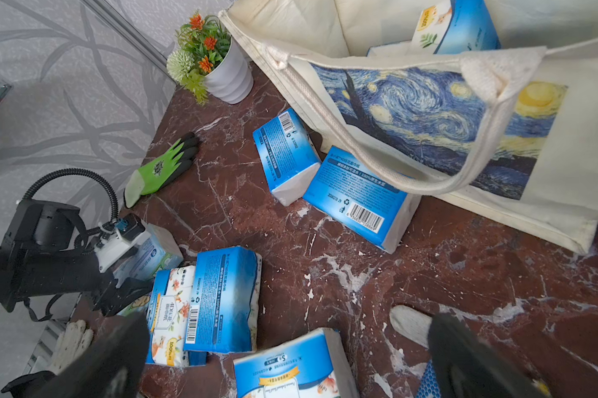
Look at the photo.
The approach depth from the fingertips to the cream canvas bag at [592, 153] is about 5 in.
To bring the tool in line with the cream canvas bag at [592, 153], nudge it right.
